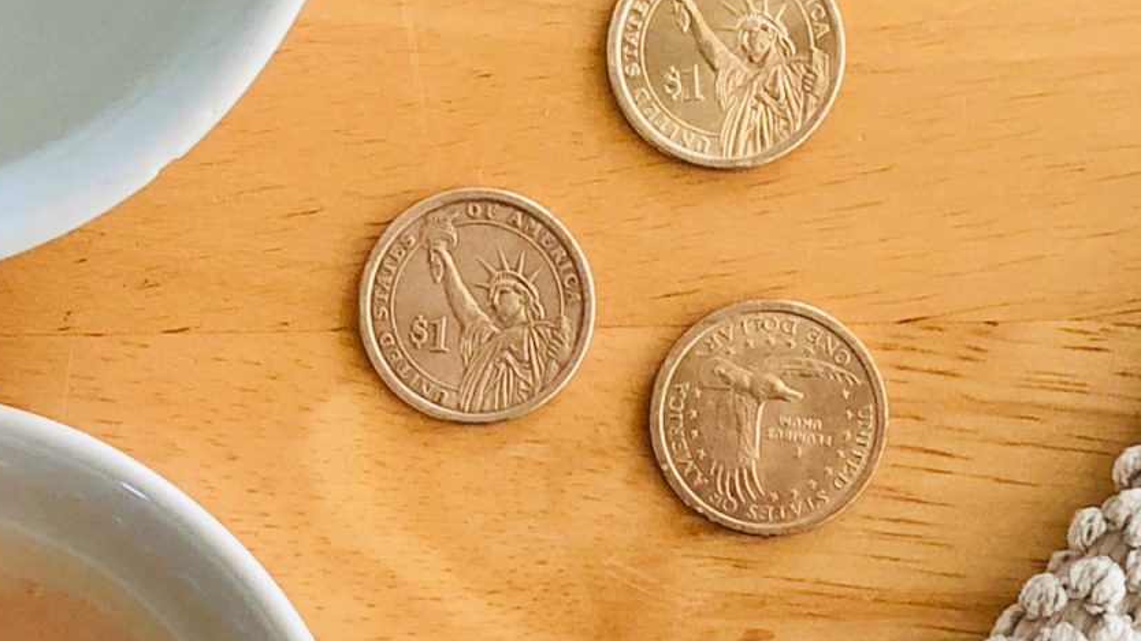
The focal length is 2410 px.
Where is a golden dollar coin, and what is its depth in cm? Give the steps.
Location: (768, 416)
Endpoints: (653, 442), (885, 394)
Size in the image = √((885 − 653)² + (442 − 394)²) = 237 px
True size ≈ 2.6 cm
Distance from the camera = focal length × true size / size in the image = 2410 × 2.6 / 237 = 26.4 cm
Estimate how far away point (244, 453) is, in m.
0.267
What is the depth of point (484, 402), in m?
0.267
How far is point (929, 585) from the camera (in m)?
0.270
